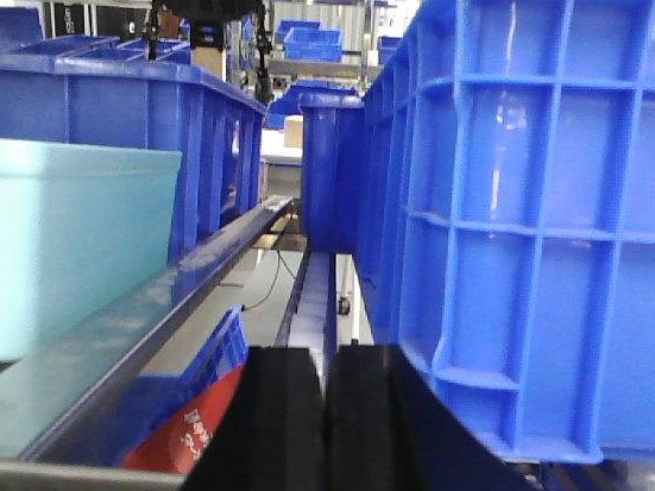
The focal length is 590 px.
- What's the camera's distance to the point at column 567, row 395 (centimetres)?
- Approximately 23.1 cm.
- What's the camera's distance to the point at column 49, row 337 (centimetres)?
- Approximately 28.7 cm.
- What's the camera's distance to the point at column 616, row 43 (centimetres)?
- Approximately 19.6 cm.
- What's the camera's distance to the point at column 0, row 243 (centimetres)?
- Approximately 26.0 cm.
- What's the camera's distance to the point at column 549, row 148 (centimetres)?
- Approximately 20.4 cm.
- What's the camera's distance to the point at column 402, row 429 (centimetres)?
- Approximately 8.6 cm.
